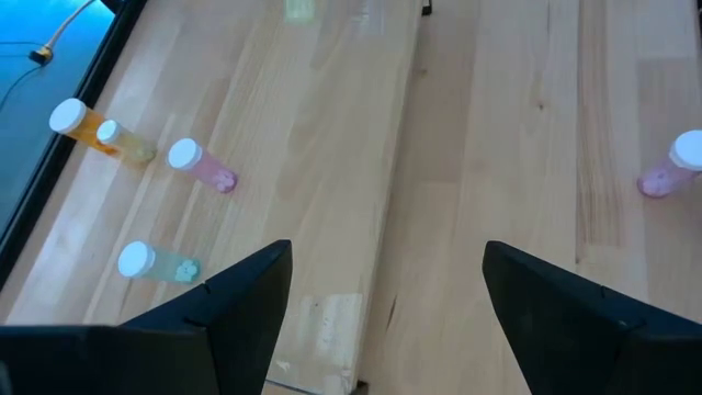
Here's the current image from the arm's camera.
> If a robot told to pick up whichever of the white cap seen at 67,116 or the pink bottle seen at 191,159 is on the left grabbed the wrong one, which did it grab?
the pink bottle
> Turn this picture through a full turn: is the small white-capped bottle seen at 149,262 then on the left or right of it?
left
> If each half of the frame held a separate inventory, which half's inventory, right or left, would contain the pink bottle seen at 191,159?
left
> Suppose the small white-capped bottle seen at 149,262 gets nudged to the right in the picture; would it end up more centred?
yes
